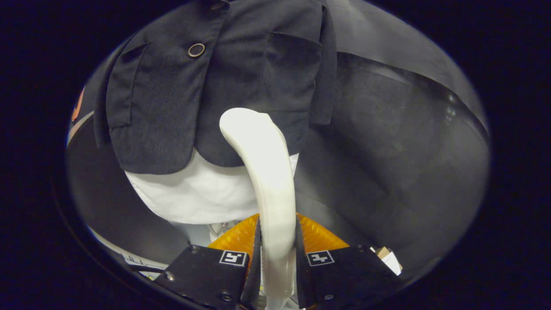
Query: How much distance separates the camera from the spot at pixel (x=270, y=202)? Answer in a sentence.
Result: The camera is 105 millimeters from the spot at pixel (x=270, y=202).
Query: Figure out whether the spot at pixel (x=394, y=101) or the spot at pixel (x=385, y=159) is nearer the camera. Answer in a sentence.
Result: The closer one is the spot at pixel (x=394, y=101).
Query: The spot at pixel (x=216, y=250) and the spot at pixel (x=369, y=112): how much farther off is the second one? Tell me briefly.
Result: About 199 millimeters.
